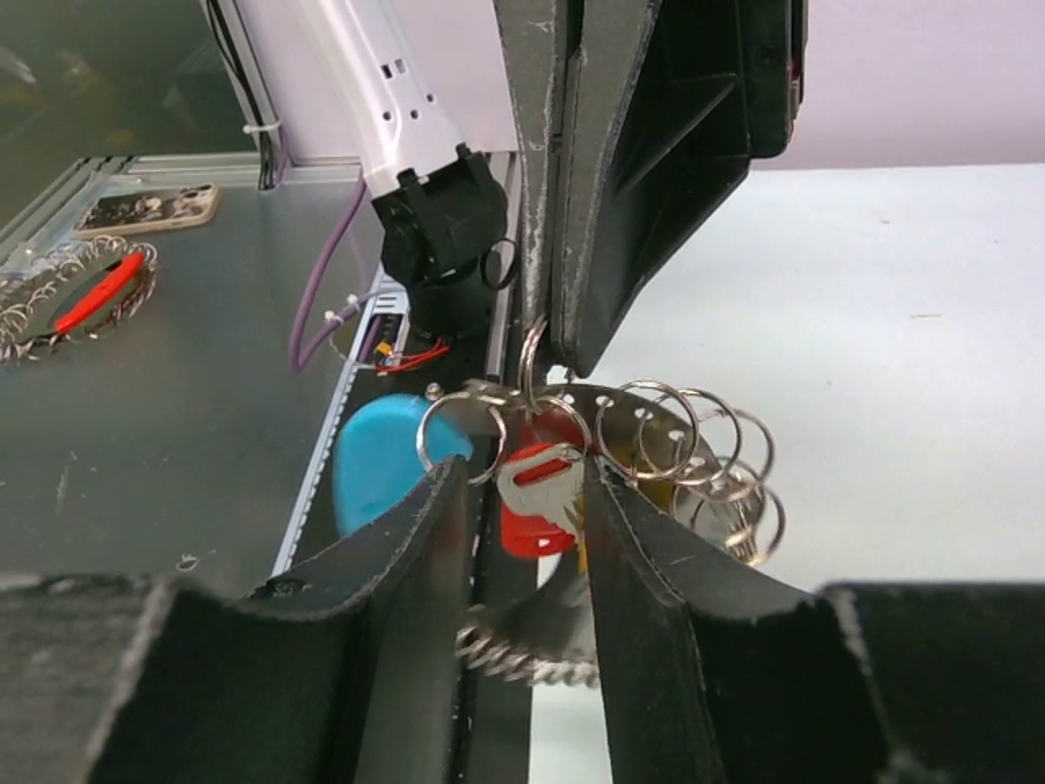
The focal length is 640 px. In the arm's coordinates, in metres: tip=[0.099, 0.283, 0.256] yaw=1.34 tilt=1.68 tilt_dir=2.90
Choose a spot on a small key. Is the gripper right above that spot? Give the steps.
Small key: at (531, 490)
Spot straight below the gripper: (526, 491)
Error right in the picture ≈ 0.001 m
Error up in the picture ≈ 0.001 m
Picture right, in the arm's axes = (cos(yaw), sin(yaw)) = (cos(1.34), sin(1.34)) = (0.229, 0.973)
Picture up, in the arm's axes = (-sin(yaw), cos(yaw)) = (-0.973, 0.229)
Move = error right · picture right + error up · picture up = 0.001 · (0.229, 0.973) + 0.001 · (-0.973, 0.229) = (-0.001, 0.001) m
Target = tip + move = (0.099, 0.283) + (-0.001, 0.001) = (0.098, 0.284) m
Length of the move = √((-0.001)² + 0.001²) = 0.001 m
Lined up (within 0.02 m)? 0.001 < 0.02, so yes
